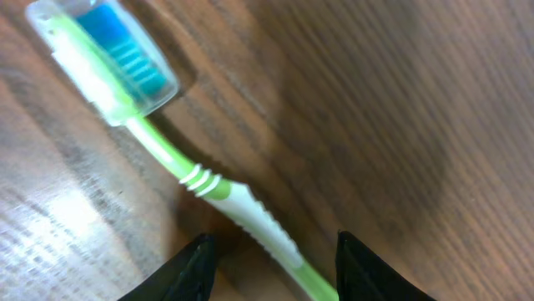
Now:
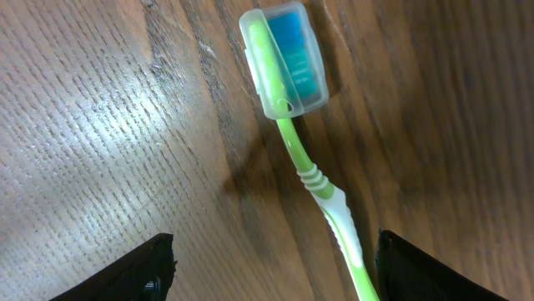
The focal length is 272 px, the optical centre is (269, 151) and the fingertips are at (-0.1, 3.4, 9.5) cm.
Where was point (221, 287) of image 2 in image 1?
out of view
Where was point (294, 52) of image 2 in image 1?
[117, 43]
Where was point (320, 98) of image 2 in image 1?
[173, 87]
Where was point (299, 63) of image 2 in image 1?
[128, 53]
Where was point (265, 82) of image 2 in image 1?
[92, 82]
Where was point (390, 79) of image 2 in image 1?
[244, 51]
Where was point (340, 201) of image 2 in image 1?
[243, 195]
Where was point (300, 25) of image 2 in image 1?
[116, 13]
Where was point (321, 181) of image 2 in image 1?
[210, 179]
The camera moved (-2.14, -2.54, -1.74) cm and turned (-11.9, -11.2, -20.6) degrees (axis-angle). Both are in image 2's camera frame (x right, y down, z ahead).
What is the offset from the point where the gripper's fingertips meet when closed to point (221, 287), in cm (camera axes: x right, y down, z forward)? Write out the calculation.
Same point in image 1: out of view, so can't triangulate
Depth by eye ≈ 13.6 cm
Right of the camera = (x − centre x) × depth / focal length = (221 − 269) × 13.6 / 272 = -2.4 cm
Down from the camera = (y − centre y) × depth / focal length = (287 − 151) × 13.6 / 272 = 6.8 cm
Offset = (right, down, depth) − fingertips = (-2.4, 6.8, 13.6) − (-0.1, 3.4, 9.5) = (-2.3, 3.4, 4.1) cm
Between the fingers? no
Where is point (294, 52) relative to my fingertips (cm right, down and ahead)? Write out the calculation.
Same point in image 1: (117, 43)
Lens distortion: small
Without the rotation = (117, 43) rotated by (11.9, 11.2, 20.6) degrees = (224, -59)
Parallax in y = -59 − 52 = -111 px
Pixels from centre = -59 − 151 = -210 px
Depth = (focal length × move down − pixels from centre × move ahead) / parallax = (272 × (-2.54) − (-210) × (-1.74)) / (-111) = (-690.88 − 365.4) / (-111) = -1056.28 / (-111) = 9.5 cm
Right of the camera = (x − centre x) × depth / focal length = (294 − 269) × 9.5 / 272 = 0.9 cm
Down from the camera = (y − centre y) × depth / focal length = (52 − 151) × 9.5 / 272 = -3.5 cm
Offset = (right, down, depth) − fingertips = (0.9, -3.5, 9.5) − (-0.1, 3.4, 9.5) = (1.0, -6.9, 0.0) cm
Between the fingers? no
